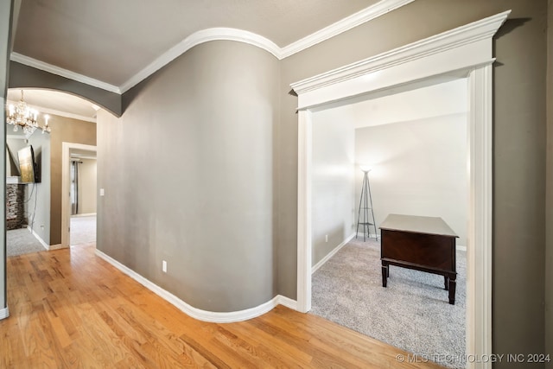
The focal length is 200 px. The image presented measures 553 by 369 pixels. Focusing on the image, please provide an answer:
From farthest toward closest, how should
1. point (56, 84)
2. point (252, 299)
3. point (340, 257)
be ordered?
point (340, 257) > point (56, 84) > point (252, 299)

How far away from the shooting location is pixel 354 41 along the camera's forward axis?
5.65 ft

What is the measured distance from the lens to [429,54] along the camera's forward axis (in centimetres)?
139

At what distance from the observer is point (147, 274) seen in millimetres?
2529

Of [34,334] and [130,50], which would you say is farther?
[130,50]

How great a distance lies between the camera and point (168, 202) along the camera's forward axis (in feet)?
7.36

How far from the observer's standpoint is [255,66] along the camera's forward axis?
1.96 meters

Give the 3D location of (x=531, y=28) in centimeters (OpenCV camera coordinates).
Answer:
(148, -90, 117)

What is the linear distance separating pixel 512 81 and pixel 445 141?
144 inches

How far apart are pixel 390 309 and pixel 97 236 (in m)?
4.63

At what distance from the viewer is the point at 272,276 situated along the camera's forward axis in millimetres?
2111

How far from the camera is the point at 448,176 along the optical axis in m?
4.18

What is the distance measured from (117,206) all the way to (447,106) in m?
6.14

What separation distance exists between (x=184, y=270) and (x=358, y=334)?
5.71 ft

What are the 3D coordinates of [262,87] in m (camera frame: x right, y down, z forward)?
(-0.14, -0.96, 2.00)

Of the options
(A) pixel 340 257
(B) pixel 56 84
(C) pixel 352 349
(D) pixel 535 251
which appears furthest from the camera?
(A) pixel 340 257

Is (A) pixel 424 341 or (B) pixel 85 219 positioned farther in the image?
(B) pixel 85 219

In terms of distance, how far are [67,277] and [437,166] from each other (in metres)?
6.63

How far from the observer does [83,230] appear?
18.3 feet

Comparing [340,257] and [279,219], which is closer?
[279,219]

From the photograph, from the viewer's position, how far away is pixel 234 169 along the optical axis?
1.90m

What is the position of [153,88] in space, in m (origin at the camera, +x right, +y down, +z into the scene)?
(-1.52, -1.18, 2.48)

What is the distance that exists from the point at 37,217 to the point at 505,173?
305 inches
